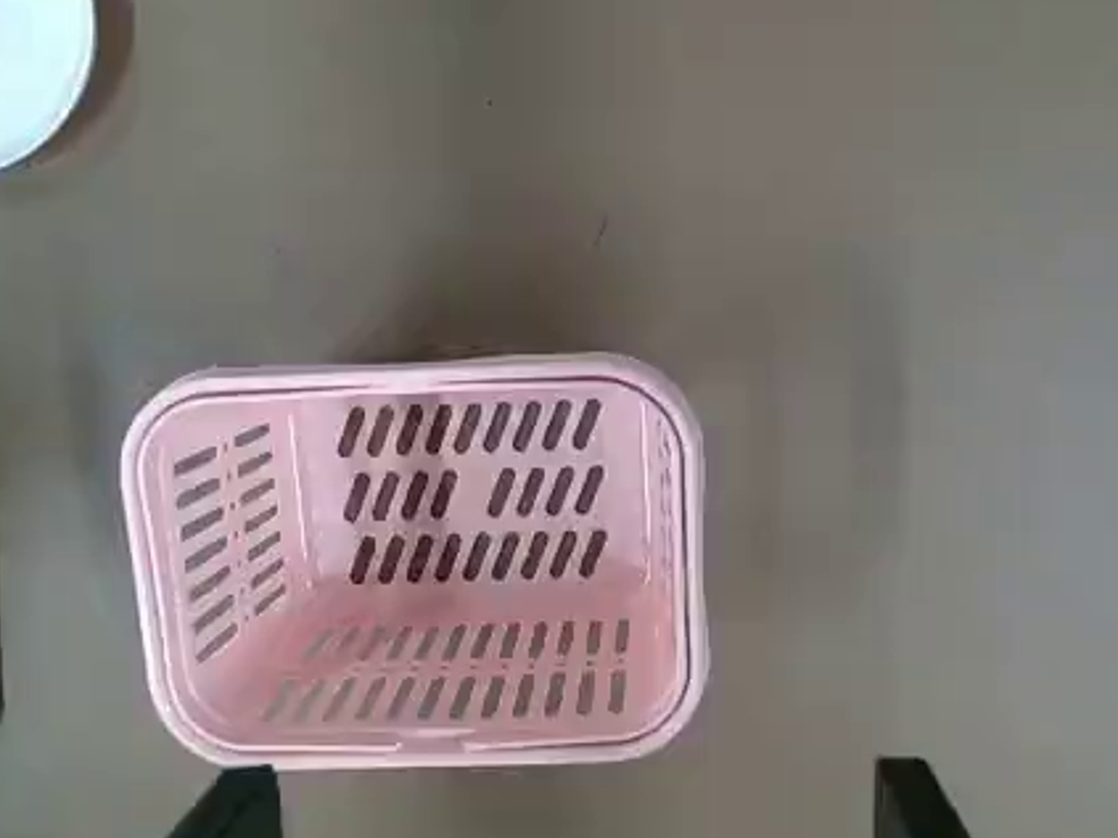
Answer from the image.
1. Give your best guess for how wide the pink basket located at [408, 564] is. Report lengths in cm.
19.1
